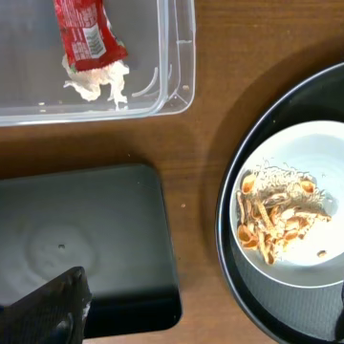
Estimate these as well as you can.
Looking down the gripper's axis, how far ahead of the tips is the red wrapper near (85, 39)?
About 23.2 cm, forward only.
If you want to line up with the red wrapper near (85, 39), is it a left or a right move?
Left!
